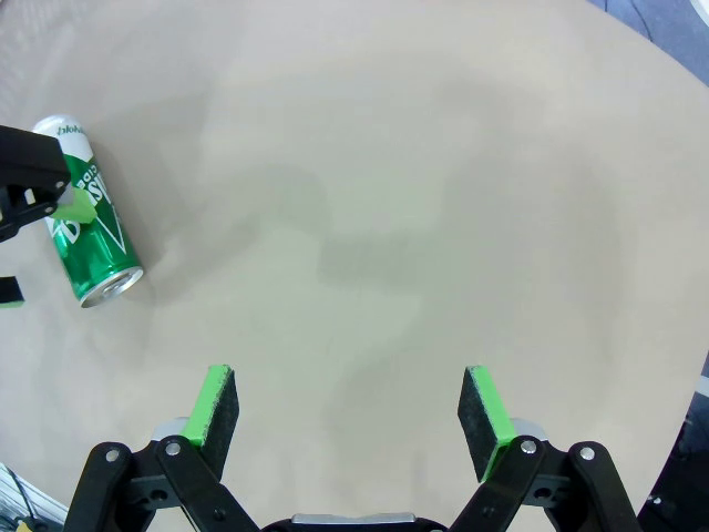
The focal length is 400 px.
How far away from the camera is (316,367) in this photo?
263 millimetres

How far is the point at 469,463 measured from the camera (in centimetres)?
27.1

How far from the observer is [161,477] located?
0.08 metres

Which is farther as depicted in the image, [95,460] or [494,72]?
[494,72]

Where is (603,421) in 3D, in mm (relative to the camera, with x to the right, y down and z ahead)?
(209, 124, 275)

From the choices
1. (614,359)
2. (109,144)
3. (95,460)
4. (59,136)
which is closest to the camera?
(95,460)

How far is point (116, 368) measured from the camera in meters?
0.26

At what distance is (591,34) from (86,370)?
0.50m

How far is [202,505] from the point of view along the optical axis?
0.07 m

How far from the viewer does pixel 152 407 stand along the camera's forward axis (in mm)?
261

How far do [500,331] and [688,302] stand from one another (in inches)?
7.99

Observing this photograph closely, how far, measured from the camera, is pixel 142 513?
0.08m

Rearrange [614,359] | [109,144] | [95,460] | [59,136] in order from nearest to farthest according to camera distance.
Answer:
1. [95,460]
2. [59,136]
3. [109,144]
4. [614,359]

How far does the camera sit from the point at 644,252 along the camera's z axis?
0.27 m

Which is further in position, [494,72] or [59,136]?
[494,72]

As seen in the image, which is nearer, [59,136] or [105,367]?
[59,136]

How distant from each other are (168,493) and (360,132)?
0.773 ft

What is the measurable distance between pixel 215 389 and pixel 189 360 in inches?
6.63

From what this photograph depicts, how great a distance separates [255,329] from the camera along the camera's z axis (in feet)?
0.85

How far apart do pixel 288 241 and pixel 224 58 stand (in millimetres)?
145

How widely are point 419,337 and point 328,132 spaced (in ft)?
0.49

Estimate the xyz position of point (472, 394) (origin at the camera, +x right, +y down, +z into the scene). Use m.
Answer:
(0.036, 0.037, 0.117)

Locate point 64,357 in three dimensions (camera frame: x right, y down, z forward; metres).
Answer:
(-0.234, 0.067, 0.256)
